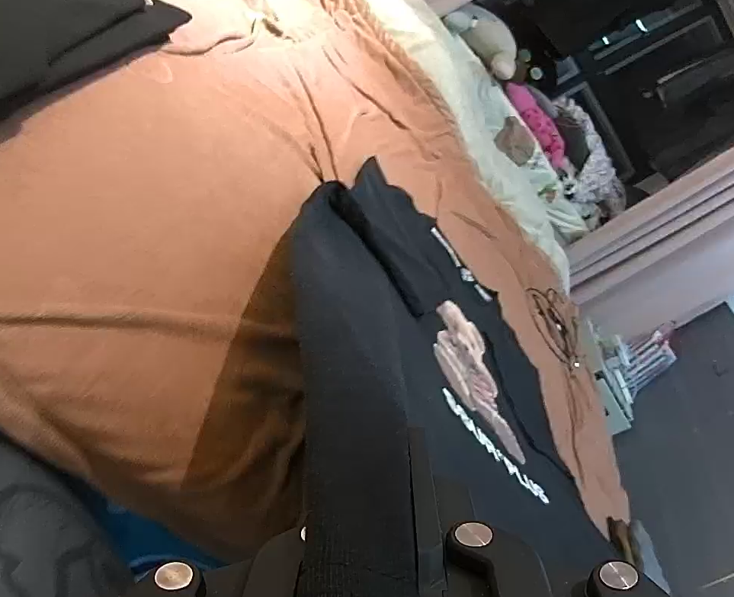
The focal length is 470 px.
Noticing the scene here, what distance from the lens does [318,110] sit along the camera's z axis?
2.022ft

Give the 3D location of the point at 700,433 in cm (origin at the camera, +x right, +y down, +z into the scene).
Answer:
(139.8, 55.6, 155.9)

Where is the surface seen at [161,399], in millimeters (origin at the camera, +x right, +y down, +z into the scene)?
(-110, 53, 231)

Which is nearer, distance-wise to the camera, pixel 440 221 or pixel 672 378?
pixel 440 221

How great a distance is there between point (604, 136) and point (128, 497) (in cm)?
287.5

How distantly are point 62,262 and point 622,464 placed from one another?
6.974 feet

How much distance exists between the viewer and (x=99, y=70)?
0.965 feet

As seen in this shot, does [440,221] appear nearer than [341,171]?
No

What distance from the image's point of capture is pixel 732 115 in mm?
1726

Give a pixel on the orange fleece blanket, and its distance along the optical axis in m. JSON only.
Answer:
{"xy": [98, 262], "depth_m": 0.237}

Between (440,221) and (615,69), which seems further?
(615,69)

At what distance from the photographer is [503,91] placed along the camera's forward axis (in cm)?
177.5

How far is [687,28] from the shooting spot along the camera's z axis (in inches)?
79.18

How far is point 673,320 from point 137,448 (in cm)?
234.2

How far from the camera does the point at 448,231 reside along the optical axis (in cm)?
83.5

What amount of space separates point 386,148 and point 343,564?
2.556 feet

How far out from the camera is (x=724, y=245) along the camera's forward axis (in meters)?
1.666

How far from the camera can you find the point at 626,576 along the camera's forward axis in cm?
6.0
